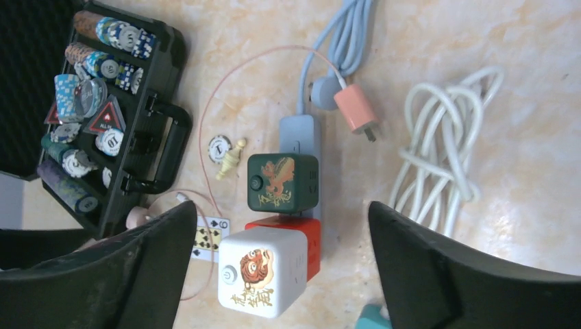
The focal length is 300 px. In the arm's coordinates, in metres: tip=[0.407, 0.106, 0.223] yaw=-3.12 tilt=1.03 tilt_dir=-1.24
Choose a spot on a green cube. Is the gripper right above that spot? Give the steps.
Green cube: pixel (283, 173)
Spot straight below the gripper: (365, 200)
Error right in the picture ≈ -0.057 m
Error up in the picture ≈ 0.025 m
Picture right, in the arm's axes = (cos(yaw), sin(yaw)) = (cos(-3.12), sin(-3.12)) = (-1.000, -0.022)
Picture up, in the arm's axes = (-sin(yaw), cos(yaw)) = (0.022, -1.000)
Move = error right * picture right + error up * picture up = -0.057 * (-1.000, -0.022) + 0.025 * (0.022, -1.000) = (0.058, -0.024) m
New position = tip + move = (0.407, 0.106) + (0.058, -0.024) = (0.465, 0.082) m
Length of the move = sqrt(0.058^2 + (-0.024)^2) = 0.063 m
Lined up (within 0.02 m)? 0.063 >= 0.02, so no
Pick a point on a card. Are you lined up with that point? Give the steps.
Card: pixel (204, 247)
Spot straight below the gripper: (365, 200)
Error right in the picture ≈ -0.233 m
Error up in the picture ≈ -0.072 m
Picture right, in the arm's axes = (cos(yaw), sin(yaw)) = (cos(-3.12), sin(-3.12)) = (-1.000, -0.022)
Picture up, in the arm's axes = (-sin(yaw), cos(yaw)) = (0.022, -1.000)
Move = error right * picture right + error up * picture up = -0.233 * (-1.000, -0.022) + (-0.072) * (0.022, -1.000) = (0.231, 0.077) m
New position = tip + move = (0.407, 0.106) + (0.231, 0.077) = (0.638, 0.183) m
Length of the move = sqrt(0.231^2 + 0.077^2) = 0.243 m
Lined up (within 0.02 m)? 0.243 >= 0.02, so no
